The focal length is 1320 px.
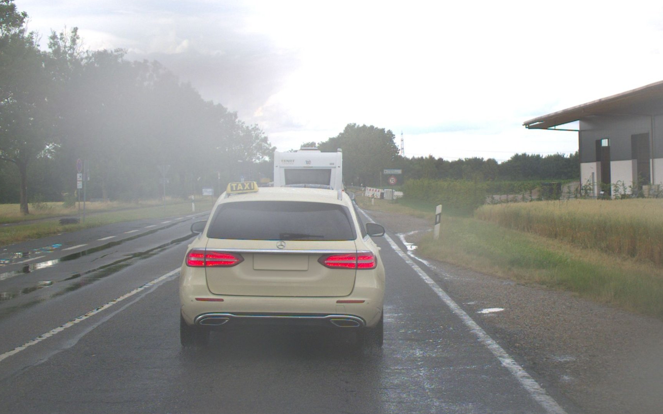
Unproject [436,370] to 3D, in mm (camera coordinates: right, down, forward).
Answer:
(851, 1312, 10732)

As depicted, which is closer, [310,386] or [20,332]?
[310,386]

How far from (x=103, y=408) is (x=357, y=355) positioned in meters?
2.67

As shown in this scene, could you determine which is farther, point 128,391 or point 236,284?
point 236,284

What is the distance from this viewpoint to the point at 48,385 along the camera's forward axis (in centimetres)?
1000

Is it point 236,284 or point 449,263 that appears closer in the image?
point 236,284

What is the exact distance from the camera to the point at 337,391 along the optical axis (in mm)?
10355

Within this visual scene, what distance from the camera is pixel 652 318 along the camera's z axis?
52.0 feet

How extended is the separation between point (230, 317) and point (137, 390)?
4.10 ft

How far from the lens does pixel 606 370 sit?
11452 mm

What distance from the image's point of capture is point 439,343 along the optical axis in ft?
41.5

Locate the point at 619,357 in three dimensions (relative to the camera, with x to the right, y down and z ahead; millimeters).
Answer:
(2723, 1414, 12528)

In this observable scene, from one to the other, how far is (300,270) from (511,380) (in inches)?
77.3

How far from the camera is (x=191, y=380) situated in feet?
34.2

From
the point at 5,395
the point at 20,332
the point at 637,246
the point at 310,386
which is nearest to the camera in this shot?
the point at 5,395

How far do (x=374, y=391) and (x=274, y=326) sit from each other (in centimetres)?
97

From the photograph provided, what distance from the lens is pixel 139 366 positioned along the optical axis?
11.0 meters

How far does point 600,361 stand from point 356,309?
260 centimetres

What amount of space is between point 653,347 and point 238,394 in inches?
193

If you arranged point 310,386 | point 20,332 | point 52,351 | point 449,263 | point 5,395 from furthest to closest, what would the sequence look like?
point 449,263 → point 20,332 → point 52,351 → point 310,386 → point 5,395

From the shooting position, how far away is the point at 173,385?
10.4 m

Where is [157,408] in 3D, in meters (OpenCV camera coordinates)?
(-1.17, 1.35, 8.92)

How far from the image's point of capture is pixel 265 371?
1074 centimetres
